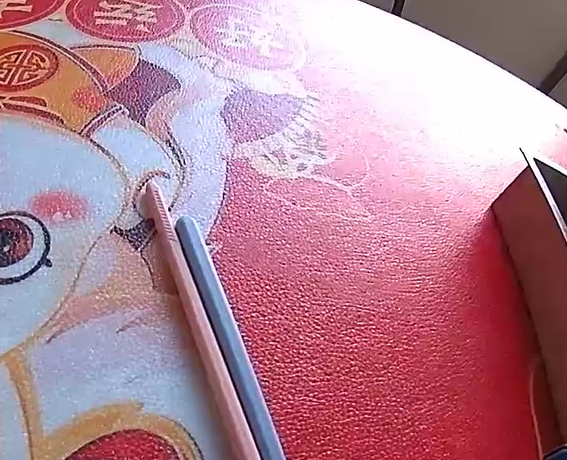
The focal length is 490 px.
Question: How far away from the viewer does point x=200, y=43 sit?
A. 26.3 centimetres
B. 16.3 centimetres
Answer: A

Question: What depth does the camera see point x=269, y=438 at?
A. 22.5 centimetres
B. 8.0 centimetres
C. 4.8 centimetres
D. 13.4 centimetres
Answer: D

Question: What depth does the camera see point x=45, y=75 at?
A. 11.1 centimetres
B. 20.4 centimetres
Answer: B

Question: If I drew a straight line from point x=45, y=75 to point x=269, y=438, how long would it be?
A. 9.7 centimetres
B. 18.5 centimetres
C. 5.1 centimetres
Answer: B

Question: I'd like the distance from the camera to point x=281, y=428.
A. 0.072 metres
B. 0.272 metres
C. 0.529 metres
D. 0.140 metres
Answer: D

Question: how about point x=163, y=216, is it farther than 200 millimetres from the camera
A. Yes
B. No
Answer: B

